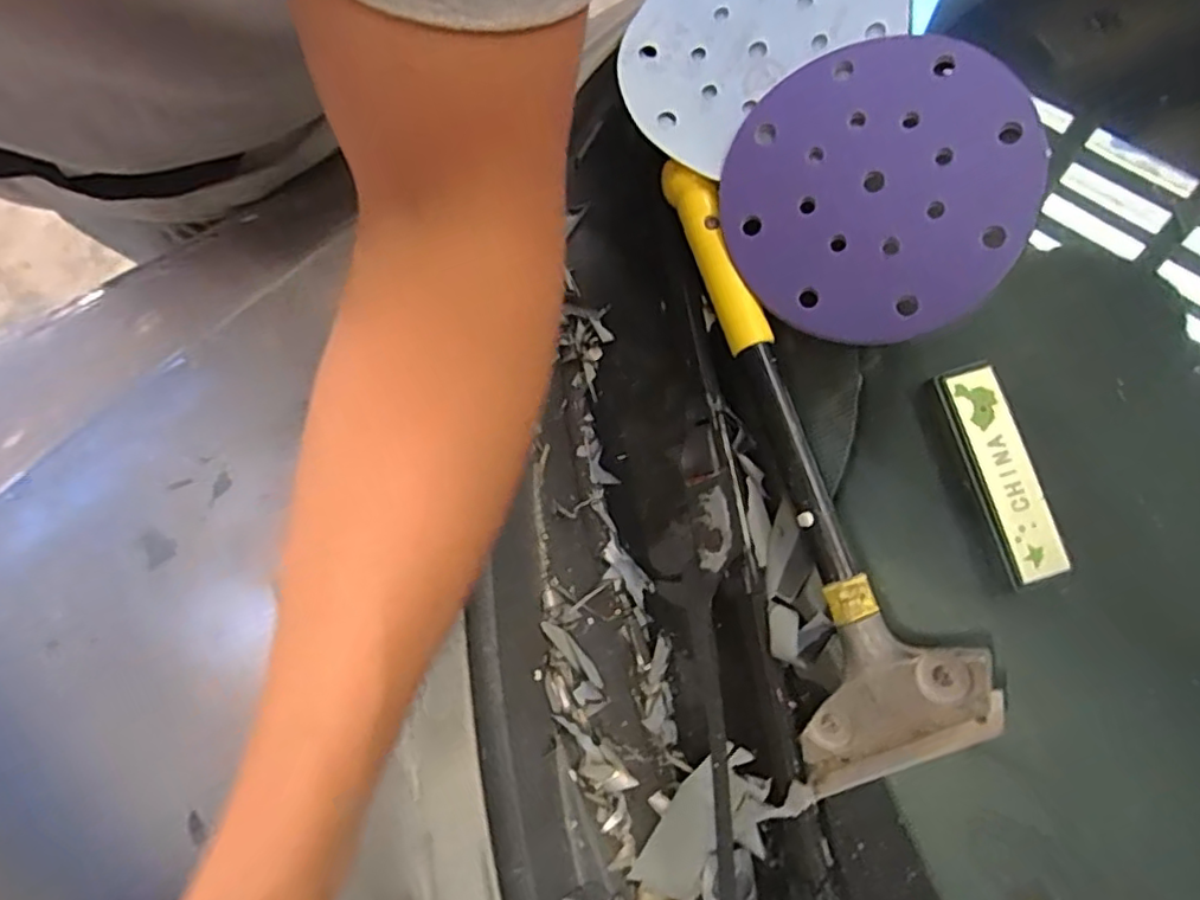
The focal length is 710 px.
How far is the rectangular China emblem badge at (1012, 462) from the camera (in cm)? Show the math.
Edges: (960, 369), (1046, 580)
Physical span ≈ 11.6 cm
Span in the image = √((1046 - 960)² + (580 - 369)²) = 228 px
Depth = focal length · physical span / span in the image = 710 · 11.6 / 228 = 36.1 cm
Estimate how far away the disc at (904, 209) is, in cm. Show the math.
Edges: (720, 190), (1045, 190)
Physical span ≈ 15.3 cm
Span in the image = 1045 - 720 = 325 px
Depth = focal length · physical span / span in the image = 710 · 15.3 / 325 = 33.4 cm
